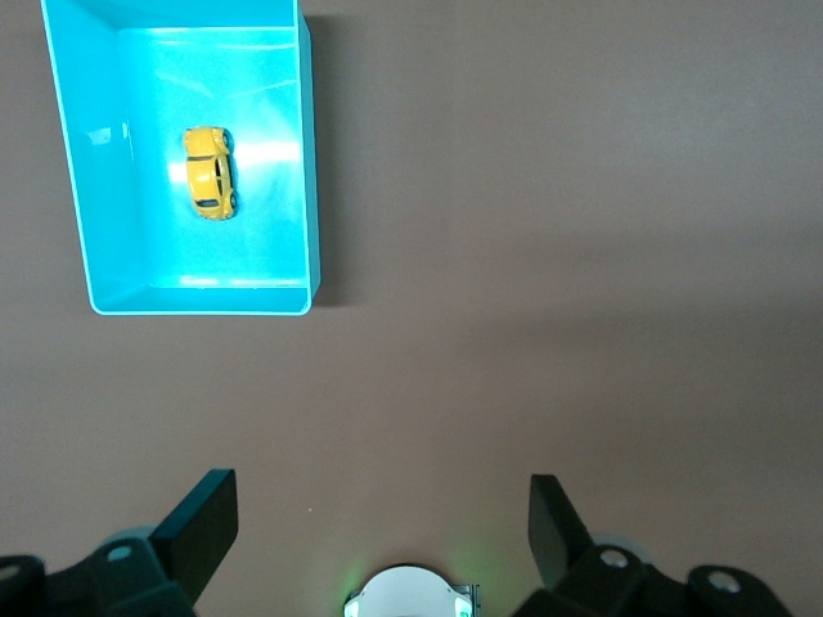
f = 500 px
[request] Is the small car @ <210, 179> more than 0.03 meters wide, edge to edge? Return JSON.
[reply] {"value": true}
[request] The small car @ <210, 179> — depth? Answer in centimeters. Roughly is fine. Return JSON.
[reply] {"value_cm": 56}
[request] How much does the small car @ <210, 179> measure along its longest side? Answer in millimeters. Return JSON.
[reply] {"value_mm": 105}
